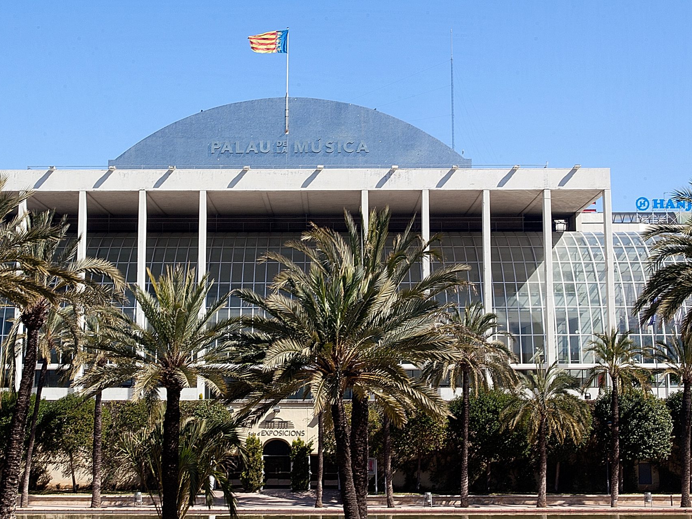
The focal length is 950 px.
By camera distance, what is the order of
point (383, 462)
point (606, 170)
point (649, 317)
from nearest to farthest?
point (649, 317) → point (383, 462) → point (606, 170)

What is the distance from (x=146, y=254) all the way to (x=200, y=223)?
7.29 metres

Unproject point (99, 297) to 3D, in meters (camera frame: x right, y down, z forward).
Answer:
(-7.88, 1.22, 30.03)

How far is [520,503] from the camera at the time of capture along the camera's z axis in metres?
49.0

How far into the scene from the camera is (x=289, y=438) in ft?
175

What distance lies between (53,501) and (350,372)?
93.5 feet

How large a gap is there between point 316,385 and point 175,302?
531 centimetres

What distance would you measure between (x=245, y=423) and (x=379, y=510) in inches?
767

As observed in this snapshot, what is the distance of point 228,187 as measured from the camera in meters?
57.7

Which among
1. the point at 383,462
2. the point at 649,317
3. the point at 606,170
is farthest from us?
the point at 606,170

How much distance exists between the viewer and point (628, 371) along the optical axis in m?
47.6

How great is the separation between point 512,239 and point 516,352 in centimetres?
922

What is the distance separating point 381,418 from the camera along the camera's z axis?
49312mm

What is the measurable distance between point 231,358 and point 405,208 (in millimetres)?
38025

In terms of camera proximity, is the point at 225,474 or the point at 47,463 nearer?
the point at 225,474

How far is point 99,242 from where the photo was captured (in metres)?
62.9

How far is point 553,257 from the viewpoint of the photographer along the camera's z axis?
203 feet

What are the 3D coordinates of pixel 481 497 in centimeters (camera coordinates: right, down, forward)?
(708, 1245, 4982)

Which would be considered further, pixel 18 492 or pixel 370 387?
pixel 18 492

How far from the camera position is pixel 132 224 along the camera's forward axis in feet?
213

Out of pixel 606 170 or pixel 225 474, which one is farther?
pixel 606 170

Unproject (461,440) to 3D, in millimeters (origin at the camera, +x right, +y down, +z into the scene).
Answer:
(5948, 9389, 49332)

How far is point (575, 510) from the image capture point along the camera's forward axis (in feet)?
150
